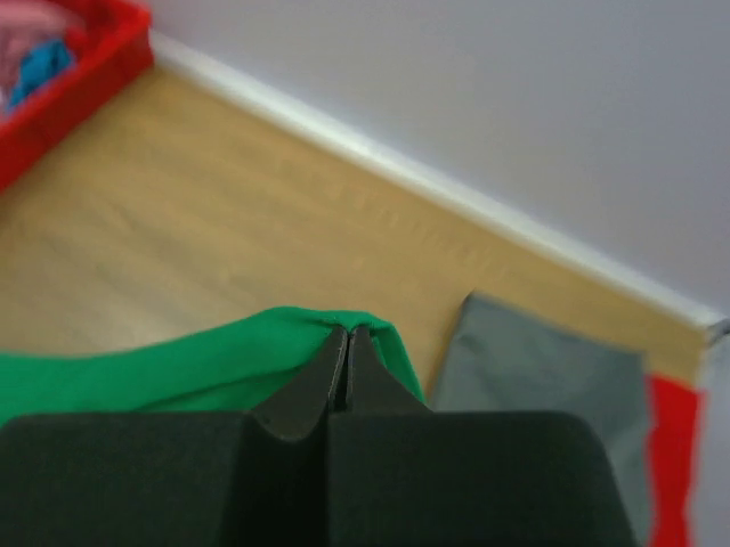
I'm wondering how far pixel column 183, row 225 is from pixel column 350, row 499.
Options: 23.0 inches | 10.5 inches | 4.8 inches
23.0 inches
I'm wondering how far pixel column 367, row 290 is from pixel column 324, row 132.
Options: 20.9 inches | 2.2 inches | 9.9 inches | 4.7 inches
9.9 inches
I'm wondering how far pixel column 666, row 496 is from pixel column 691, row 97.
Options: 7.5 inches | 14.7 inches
14.7 inches
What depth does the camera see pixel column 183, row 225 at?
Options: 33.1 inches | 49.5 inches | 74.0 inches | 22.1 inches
22.1 inches
